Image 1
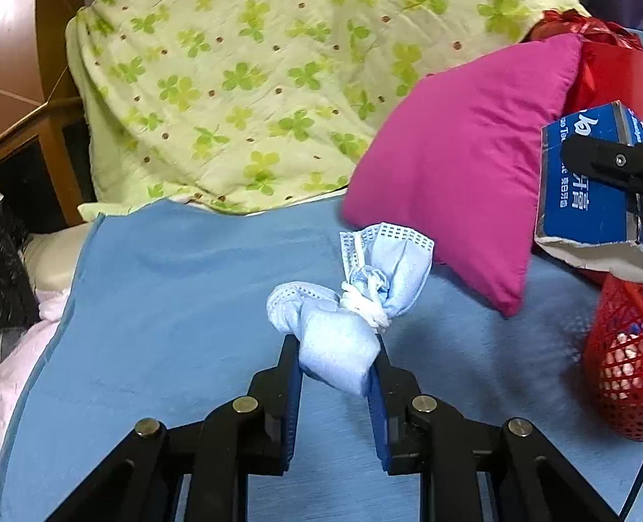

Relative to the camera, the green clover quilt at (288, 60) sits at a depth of 813 mm.
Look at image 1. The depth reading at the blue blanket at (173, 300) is 458 mm.
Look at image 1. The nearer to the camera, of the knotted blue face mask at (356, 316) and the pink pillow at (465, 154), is the knotted blue face mask.
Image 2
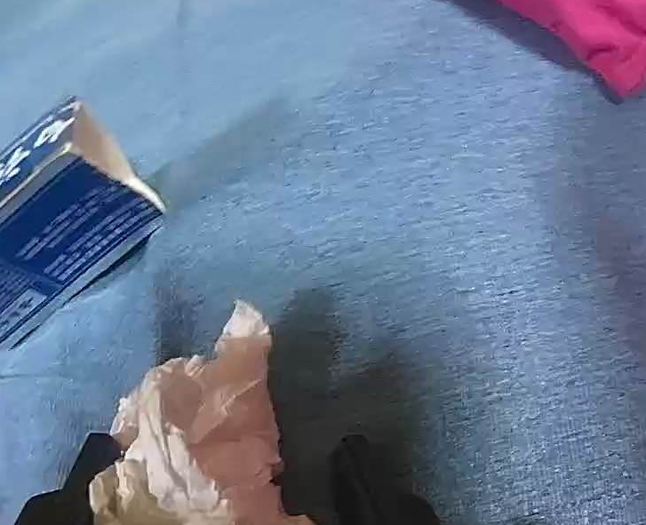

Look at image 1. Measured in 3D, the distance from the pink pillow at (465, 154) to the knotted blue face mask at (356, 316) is 313 mm.
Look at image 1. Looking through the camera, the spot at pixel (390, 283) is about 130 mm away.
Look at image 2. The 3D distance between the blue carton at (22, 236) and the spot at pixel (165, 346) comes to 54 mm.
